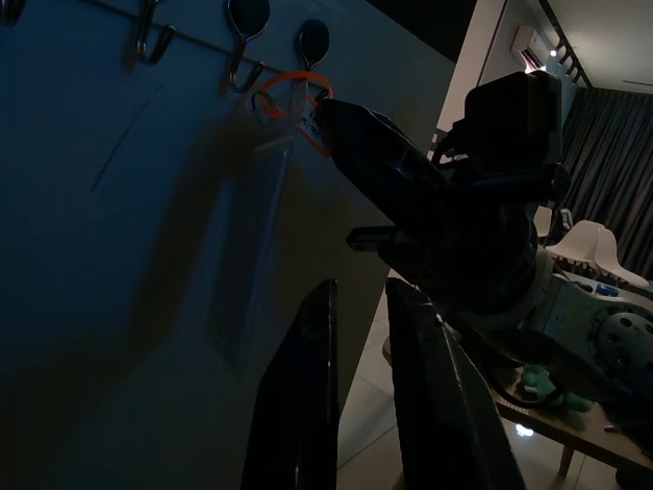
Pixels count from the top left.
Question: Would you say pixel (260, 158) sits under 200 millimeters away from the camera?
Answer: no

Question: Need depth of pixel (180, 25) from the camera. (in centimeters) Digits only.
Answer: 18.9

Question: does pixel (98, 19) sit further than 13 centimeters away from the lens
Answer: yes

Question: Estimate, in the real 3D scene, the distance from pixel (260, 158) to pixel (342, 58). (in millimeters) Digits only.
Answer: 86

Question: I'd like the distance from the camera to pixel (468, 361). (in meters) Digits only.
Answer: 0.078

